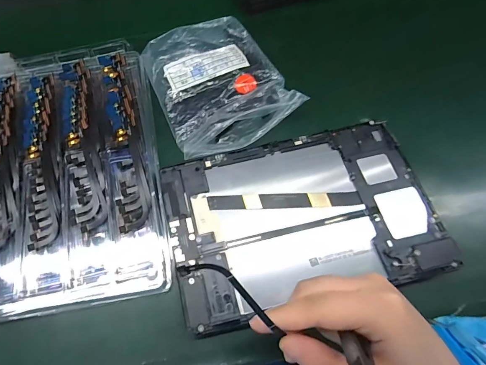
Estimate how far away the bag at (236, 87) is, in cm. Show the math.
Edge pixels: (181, 151), (308, 96)
True span ~ 16.0 cm
Span in pixels = sqrt((308 - 181)**2 + (151 - 96)**2) = 138 px
Focal length ~ 320 px
Depth = focal length * true span / span in pixels = 320 * 16.0 / 138 = 37.1 cm
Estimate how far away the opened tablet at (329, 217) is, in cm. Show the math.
Edge pixels: (173, 261), (427, 194)
True span ~ 24.0 cm
Span in pixels = sqrt((427 - 173)**2 + (261 - 194)**2) = 263 px
Depth = focal length * true span / span in pixels = 320 * 24.0 / 263 = 29.2 cm
